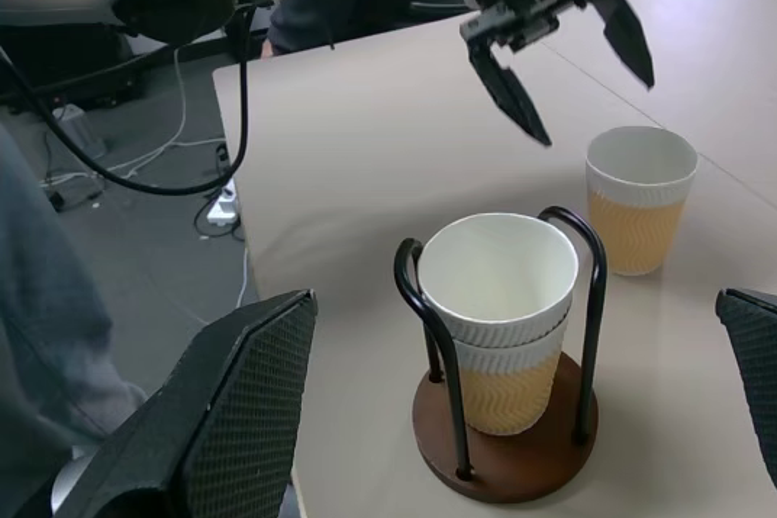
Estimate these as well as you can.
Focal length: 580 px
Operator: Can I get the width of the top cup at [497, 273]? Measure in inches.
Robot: 2.7 inches
